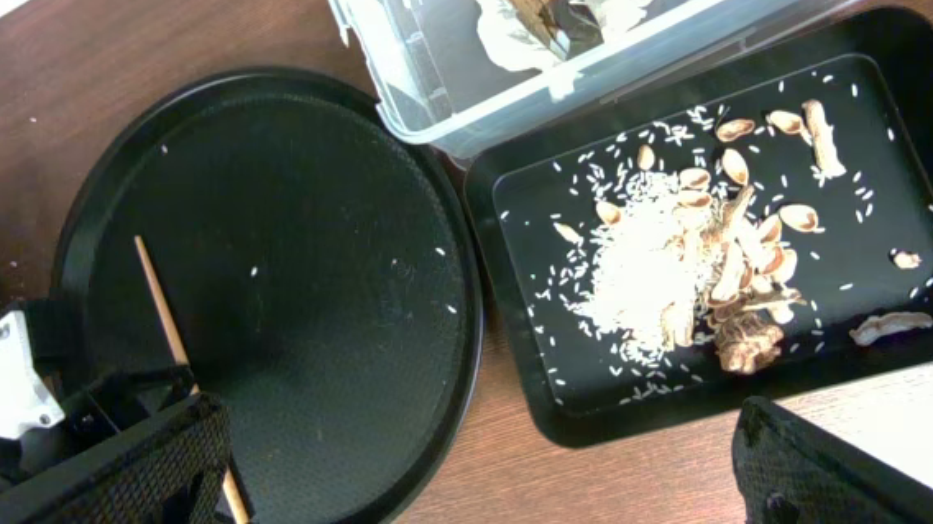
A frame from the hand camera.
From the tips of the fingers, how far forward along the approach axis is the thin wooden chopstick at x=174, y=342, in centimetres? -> 26.8cm
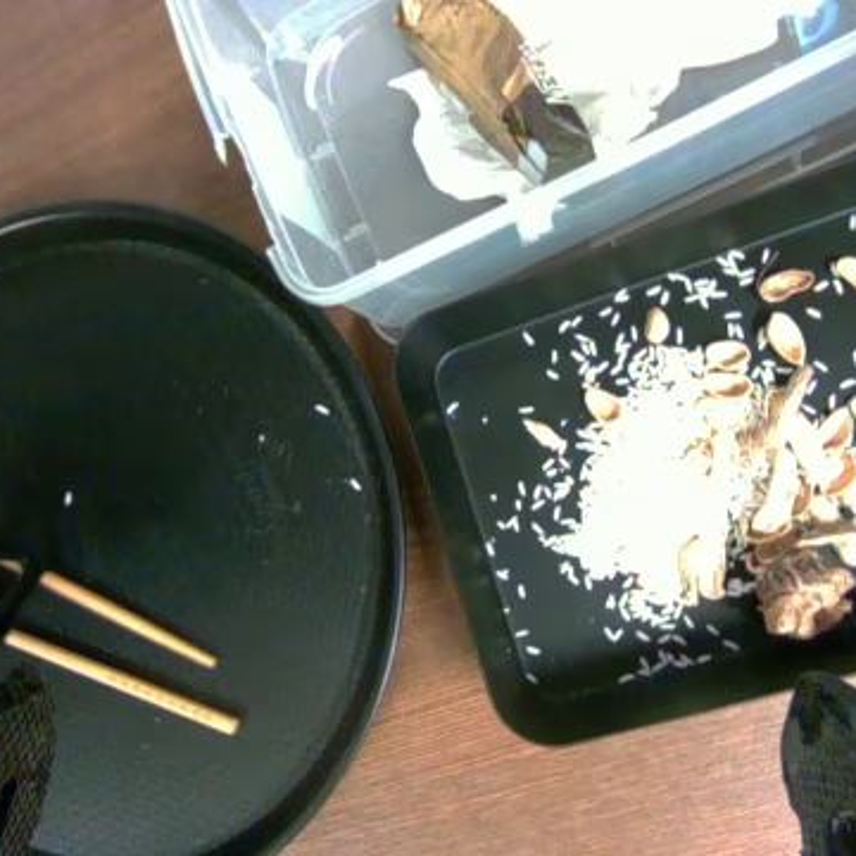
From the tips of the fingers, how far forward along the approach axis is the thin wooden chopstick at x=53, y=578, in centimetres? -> 26.2cm
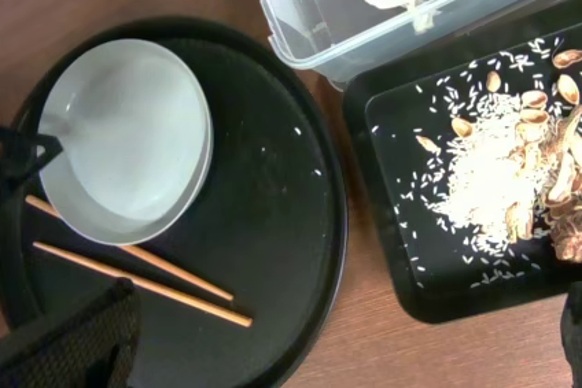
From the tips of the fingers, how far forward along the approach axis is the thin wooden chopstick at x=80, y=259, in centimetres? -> 26.2cm
